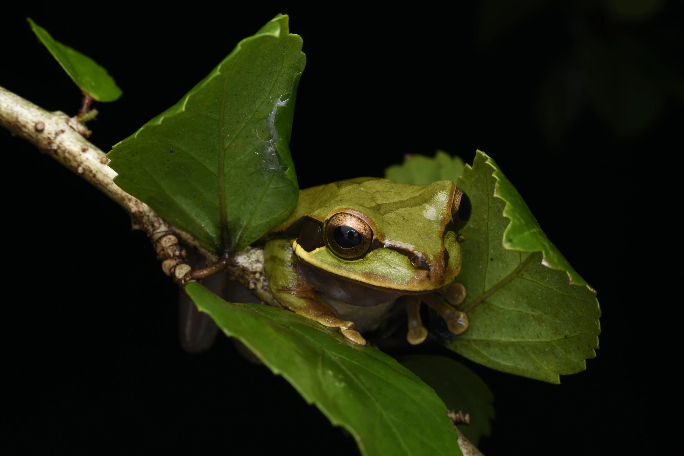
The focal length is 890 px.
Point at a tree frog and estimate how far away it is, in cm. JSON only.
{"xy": [370, 253], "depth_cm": 11.4}
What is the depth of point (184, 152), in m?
0.110
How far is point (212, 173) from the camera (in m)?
0.113
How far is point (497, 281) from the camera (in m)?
0.120
